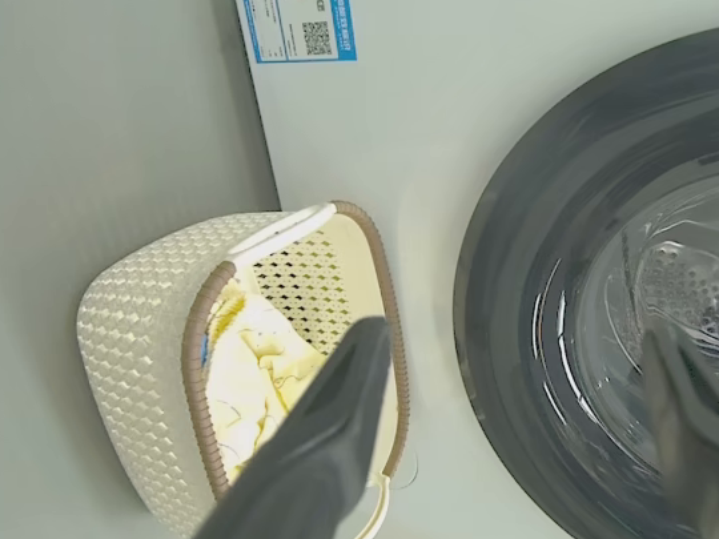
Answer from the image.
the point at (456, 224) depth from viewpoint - 20 inches
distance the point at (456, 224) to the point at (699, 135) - 8 inches
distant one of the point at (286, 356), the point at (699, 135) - the point at (286, 356)
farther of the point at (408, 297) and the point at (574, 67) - the point at (408, 297)
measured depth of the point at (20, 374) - 20 inches
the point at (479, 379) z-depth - 21 inches
